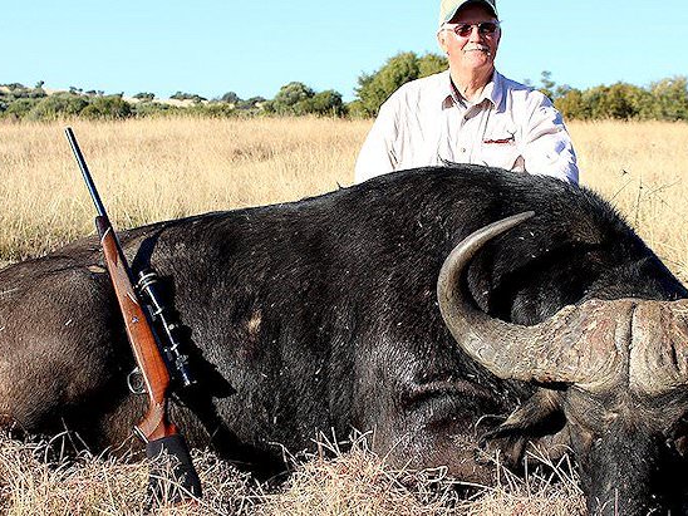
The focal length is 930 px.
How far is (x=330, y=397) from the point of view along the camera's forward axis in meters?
4.23

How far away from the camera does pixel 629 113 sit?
112 feet

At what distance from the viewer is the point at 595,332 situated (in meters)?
3.07

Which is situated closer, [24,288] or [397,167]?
[24,288]

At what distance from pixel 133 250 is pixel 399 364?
1499mm

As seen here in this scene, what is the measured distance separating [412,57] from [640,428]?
2927cm

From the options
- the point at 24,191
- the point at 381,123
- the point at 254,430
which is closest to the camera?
the point at 254,430

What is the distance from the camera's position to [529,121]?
5.83 m

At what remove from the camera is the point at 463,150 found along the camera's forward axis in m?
5.97

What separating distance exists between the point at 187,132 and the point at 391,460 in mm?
16601

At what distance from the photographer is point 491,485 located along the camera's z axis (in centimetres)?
379

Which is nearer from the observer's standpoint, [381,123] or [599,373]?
[599,373]

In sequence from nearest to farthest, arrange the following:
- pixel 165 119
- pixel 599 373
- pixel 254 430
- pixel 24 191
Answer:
pixel 599 373
pixel 254 430
pixel 24 191
pixel 165 119

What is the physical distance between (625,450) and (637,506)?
182 millimetres

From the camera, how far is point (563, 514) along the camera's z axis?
348 cm

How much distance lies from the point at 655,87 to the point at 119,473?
35.0 metres

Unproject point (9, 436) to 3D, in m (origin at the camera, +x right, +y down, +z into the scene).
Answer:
(-1.50, 0.80, 4.26)

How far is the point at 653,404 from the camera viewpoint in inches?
117

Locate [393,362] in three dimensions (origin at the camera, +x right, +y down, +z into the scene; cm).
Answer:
(21, 44, 396)

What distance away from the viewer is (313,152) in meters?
16.7

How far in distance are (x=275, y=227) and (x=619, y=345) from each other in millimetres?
2008

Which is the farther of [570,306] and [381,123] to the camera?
[381,123]

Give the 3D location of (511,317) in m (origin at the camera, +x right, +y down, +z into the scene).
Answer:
(0.70, 0.25, 3.83)
